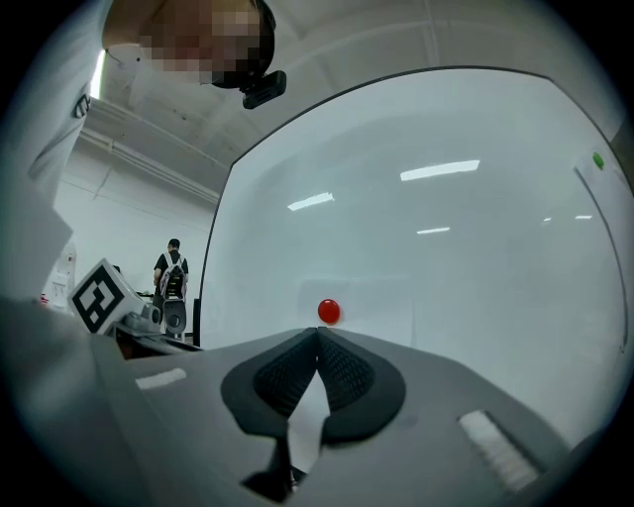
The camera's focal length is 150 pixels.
### Tell me how far into the scene the spot at pixel column 230, row 179 sits, measured from the camera. A rough figure will do.
About 20 inches

### Is it the case that the spot at pixel column 289, row 241 lies farther from the camera than the spot at pixel column 222, row 159?
No

### What's the distance to the spot at pixel column 209, row 280 from the camera position? A rough figure will do.
About 16 inches

### Pick the farther one: the spot at pixel column 212, row 204 or the spot at pixel column 409, row 174.
The spot at pixel column 212, row 204

